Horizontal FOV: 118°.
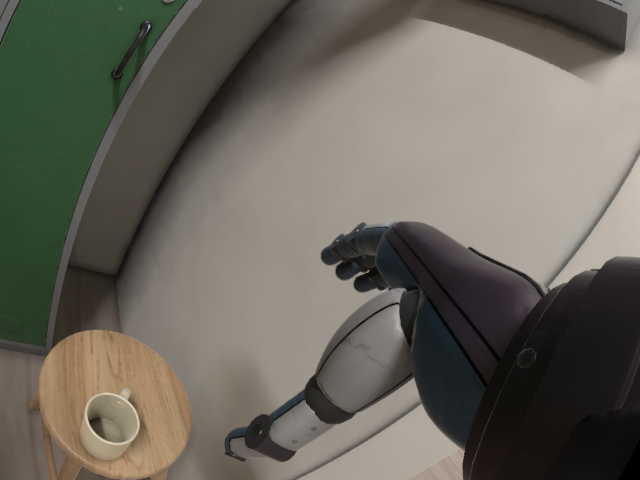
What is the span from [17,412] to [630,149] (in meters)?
1.31

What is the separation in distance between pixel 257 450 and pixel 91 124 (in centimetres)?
55.9

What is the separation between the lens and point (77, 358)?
1.301ft

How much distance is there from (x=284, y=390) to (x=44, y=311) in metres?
0.66

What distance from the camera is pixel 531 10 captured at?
0.999 feet

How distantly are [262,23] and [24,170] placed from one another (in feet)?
2.60

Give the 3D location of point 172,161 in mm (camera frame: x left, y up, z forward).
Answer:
(511, 272, 969)

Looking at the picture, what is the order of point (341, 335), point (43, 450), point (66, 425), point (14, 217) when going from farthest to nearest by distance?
point (43, 450) > point (14, 217) > point (66, 425) > point (341, 335)

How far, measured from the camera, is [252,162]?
633 millimetres

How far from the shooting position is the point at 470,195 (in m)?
0.33

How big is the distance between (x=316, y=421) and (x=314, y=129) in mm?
518

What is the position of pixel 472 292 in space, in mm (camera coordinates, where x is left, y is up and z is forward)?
(-33, -11, 61)

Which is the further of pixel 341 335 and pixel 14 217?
pixel 14 217

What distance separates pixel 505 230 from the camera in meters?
0.30

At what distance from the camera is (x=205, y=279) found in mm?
638

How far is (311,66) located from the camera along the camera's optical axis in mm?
600

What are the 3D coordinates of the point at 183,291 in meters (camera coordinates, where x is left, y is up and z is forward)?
(0.329, -0.124, 0.691)

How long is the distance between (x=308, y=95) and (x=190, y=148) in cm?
49.6

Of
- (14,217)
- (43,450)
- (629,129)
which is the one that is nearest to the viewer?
(629,129)

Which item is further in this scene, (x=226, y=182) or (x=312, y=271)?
(x=226, y=182)

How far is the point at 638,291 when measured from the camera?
0.03 metres

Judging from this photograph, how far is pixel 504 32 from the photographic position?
1.104 feet
